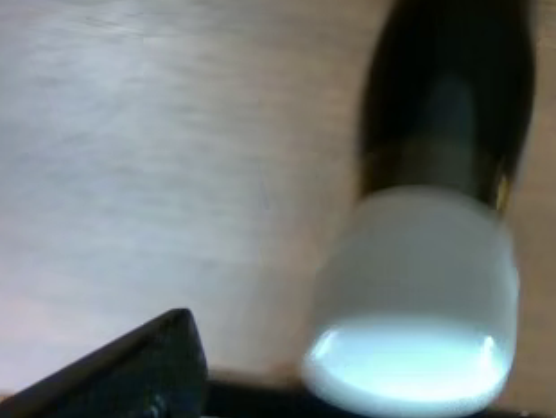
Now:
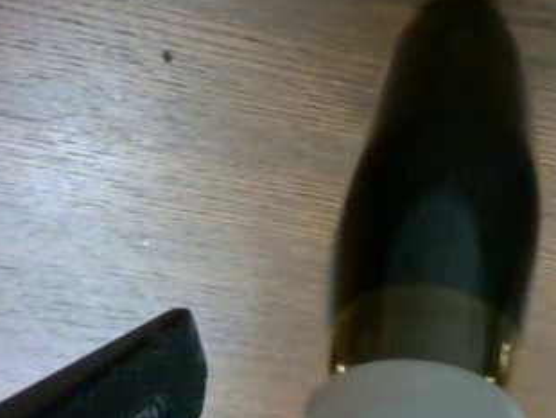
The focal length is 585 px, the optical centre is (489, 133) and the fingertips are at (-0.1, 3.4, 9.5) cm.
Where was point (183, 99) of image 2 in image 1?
out of view
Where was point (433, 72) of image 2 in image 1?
out of view
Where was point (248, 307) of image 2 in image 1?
[286, 176]
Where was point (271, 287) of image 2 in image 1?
[306, 159]
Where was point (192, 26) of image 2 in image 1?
out of view
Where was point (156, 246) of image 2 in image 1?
[202, 120]
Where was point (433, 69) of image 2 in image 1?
out of view
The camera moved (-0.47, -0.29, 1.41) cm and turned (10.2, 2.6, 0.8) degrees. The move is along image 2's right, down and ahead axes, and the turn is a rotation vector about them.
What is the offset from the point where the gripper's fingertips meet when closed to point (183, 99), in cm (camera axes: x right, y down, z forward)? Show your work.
Match in image 1: out of view, so can't triangulate
Depth by eye: about 15.7 cm
Right of the camera = (x - centre x) * depth / focal length = (183 - 489) * 15.7 / 585 = -8.2 cm
Down from the camera = (y - centre y) * depth / focal length = (99 - 133) * 15.7 / 585 = -0.9 cm
From the fingertips = (right, down, depth) - fingertips = (-8.2, -0.9, 15.7) - (-0.1, 3.4, 9.5) = (-8.1, -4.3, 6.2) cm
Between the fingers? no
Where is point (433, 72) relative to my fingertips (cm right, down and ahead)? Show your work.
Match in image 1: out of view, so can't triangulate
Depth by eye: about 13.7 cm
Right of the camera = (x - centre x) * depth / focal length = (433 - 489) * 13.7 / 585 = -1.3 cm
Down from the camera = (y - centre y) * depth / focal length = (72 - 133) * 13.7 / 585 = -1.4 cm
From the fingertips = (right, down, depth) - fingertips = (-1.3, -1.4, 13.7) - (-0.1, 3.4, 9.5) = (-1.2, -4.8, 4.2) cm
Between the fingers? no
